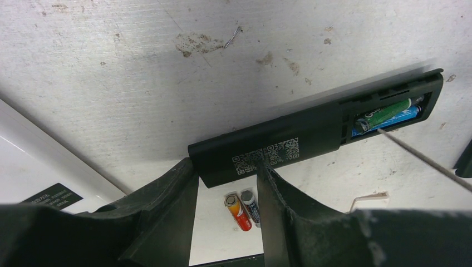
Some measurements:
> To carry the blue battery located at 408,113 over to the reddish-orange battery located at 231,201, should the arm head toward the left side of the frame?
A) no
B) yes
B
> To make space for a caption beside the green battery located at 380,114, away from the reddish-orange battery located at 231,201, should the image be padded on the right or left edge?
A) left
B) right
B
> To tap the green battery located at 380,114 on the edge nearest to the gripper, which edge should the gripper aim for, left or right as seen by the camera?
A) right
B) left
B
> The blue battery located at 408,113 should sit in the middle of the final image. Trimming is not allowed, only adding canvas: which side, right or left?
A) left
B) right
B
